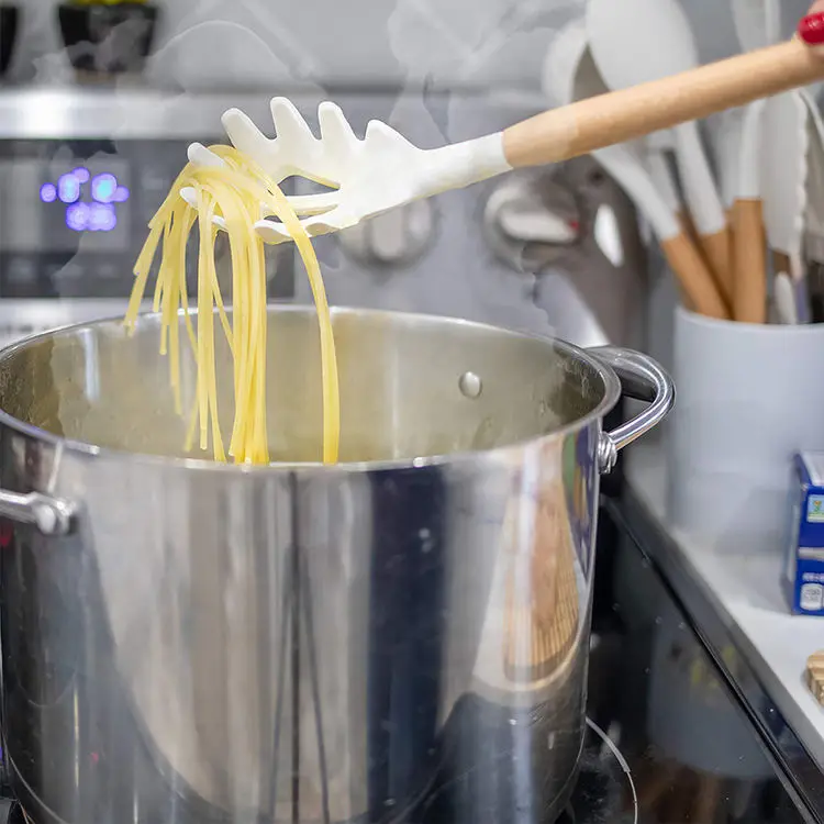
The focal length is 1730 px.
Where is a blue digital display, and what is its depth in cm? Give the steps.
Position in the image: (87, 209)
Edge pixels: (40, 188), (124, 202)
Size in pixels = √((124 - 40)² + (202 - 188)²) = 85 px
True size ≈ 5.6 cm
Depth = focal length · true size / size in pixels = 1730 · 5.6 / 85 = 114.0 cm
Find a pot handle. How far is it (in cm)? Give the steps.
Position in the image: (639, 389)
Edge pixels: (611, 470), (642, 355)
Size in pixels = √((642 - 611)² + (470 - 355)²) = 119 px
True size ≈ 6.3 cm
Depth = focal length · true size / size in pixels = 1730 · 6.3 / 119 = 91.6 cm
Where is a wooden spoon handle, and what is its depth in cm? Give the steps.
Position in the image: (749, 262)
Edge pixels: (747, 200), (750, 322)
Size in pixels = √((750 - 747)² + (322 - 200)²) = 122 px
True size ≈ 7.7 cm
Depth = focal length · true size / size in pixels = 1730 · 7.7 / 122 = 109.2 cm
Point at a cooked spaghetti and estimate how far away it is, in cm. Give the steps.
Position in the image: (247, 300)
Edge pixels: (210, 146), (258, 463)
Size in pixels = √((258 - 210)² + (463 - 146)²) = 321 px
True size ≈ 17.7 cm
Depth = focal length · true size / size in pixels = 1730 · 17.7 / 321 = 95.4 cm
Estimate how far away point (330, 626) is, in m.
0.79
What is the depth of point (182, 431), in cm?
104.5
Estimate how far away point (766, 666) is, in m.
0.98
